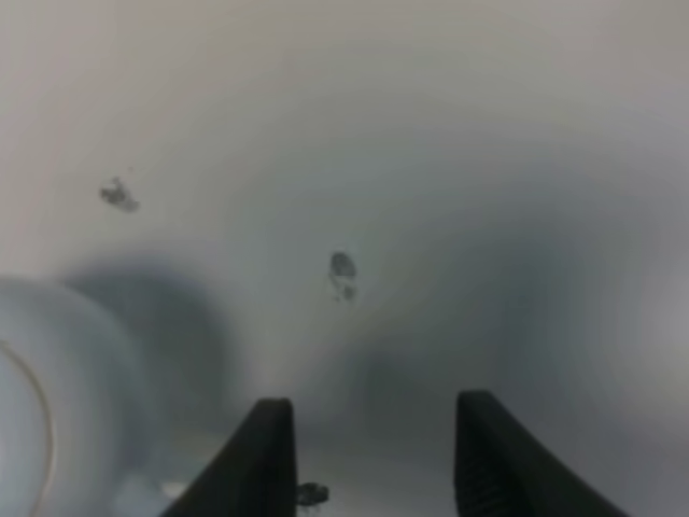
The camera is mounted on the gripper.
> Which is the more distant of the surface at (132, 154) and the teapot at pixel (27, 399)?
The surface at (132, 154)
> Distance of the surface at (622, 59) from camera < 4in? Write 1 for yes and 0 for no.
0
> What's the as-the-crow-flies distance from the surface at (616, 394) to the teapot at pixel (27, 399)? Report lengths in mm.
About 162mm
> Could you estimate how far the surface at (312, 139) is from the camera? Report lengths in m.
About 0.208m
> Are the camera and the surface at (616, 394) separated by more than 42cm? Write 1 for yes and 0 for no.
0
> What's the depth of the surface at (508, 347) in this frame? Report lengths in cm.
About 20.1cm
